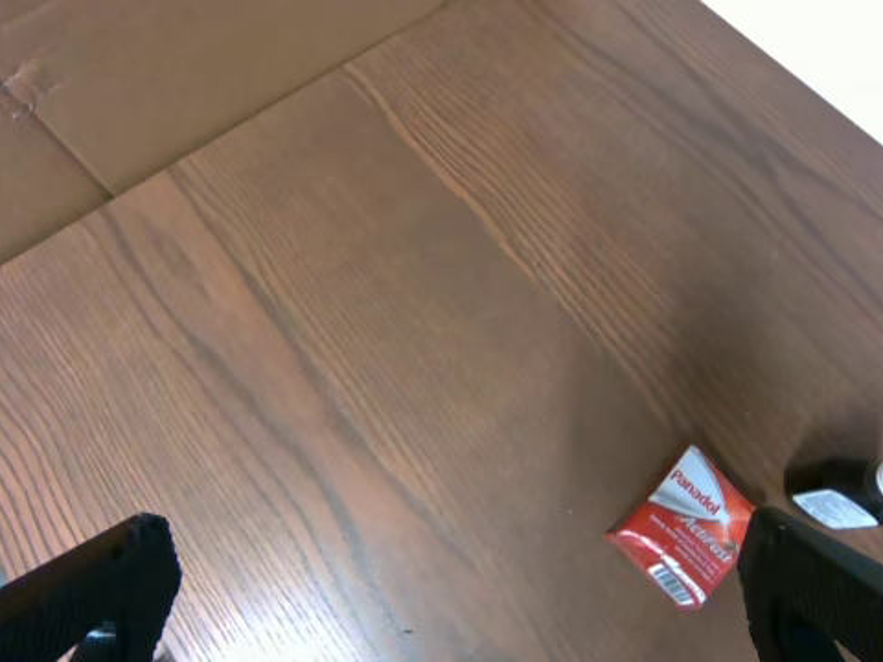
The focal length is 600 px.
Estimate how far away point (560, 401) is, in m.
0.467
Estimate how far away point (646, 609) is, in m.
0.414
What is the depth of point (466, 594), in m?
0.418
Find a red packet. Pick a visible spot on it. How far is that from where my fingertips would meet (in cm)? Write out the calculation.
Where the fingertips would meet: pixel (438, 543), depth ~ 9.5 cm
Red packet: pixel (683, 534), depth ~ 39.7 cm
Ahead = object depth - fingertip depth = 39.7 - 9.5 = 30.2 cm
Right of the fingertips ~ 16.1 cm
Down from the fingertips ~ 10.2 cm
Total distance = sqrt(ahead**2 + right**2 + down**2) = sqrt(30.2**2 + 16.1**2 + 10.2**2) = 35.7 cm
